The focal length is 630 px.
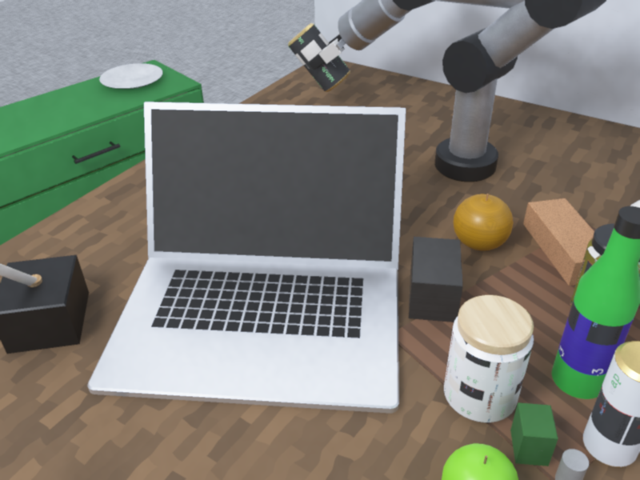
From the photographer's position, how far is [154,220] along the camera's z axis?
89.1 cm

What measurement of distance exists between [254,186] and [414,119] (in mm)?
504

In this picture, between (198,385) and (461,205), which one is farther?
(461,205)

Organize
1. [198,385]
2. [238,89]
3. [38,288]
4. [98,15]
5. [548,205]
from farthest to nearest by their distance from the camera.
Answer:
[98,15] > [238,89] > [548,205] > [38,288] > [198,385]

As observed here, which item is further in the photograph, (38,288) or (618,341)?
(38,288)

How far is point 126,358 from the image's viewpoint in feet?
2.462

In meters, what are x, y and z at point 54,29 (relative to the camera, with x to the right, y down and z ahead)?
(-1.754, -1.390, 4.141)

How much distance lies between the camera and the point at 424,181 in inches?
42.21

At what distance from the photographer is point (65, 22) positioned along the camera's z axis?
13.907 ft

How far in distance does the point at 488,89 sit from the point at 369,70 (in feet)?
1.699

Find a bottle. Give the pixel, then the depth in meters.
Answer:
(601,311), 0.627 meters

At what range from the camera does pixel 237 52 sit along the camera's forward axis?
3.750m

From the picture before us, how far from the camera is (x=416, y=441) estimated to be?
2.186 ft

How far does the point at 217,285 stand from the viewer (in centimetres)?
85.1

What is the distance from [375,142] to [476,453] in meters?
0.426

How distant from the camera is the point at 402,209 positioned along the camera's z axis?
1.007 meters

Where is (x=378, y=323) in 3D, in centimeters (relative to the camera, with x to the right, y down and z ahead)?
(7.4, 10.5, 78.9)

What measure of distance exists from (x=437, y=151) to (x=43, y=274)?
65.5cm

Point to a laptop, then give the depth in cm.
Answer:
[258,293], 83.6 cm
